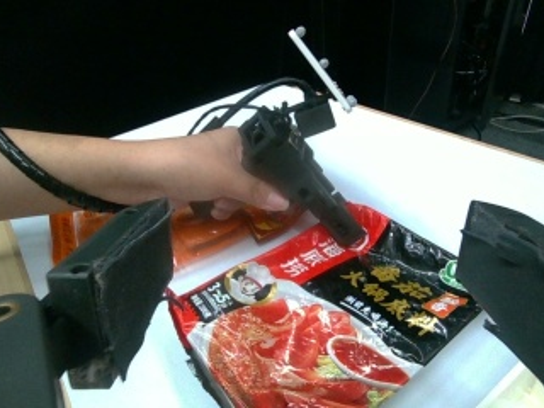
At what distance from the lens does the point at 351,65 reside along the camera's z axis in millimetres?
1553

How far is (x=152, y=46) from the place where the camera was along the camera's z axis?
3.946 feet

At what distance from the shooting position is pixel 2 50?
0.965 m

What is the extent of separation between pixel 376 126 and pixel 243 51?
105.4 centimetres

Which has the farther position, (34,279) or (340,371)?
(34,279)

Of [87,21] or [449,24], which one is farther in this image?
[449,24]

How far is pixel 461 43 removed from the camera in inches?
55.56

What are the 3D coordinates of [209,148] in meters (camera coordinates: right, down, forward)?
(-0.049, -0.044, 0.292)

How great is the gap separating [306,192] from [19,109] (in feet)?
3.528

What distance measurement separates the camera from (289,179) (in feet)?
0.943

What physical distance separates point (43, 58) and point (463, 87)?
5.354ft

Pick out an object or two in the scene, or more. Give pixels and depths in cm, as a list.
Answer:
- packet (318, 313): 25.3 cm

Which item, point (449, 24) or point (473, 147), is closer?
point (473, 147)

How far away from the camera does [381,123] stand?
53.8cm

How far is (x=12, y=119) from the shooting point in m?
1.039

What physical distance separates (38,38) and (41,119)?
0.730ft

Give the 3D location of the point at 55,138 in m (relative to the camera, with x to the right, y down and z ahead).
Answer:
(-0.162, -0.049, 0.277)

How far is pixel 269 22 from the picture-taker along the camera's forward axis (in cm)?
145.8
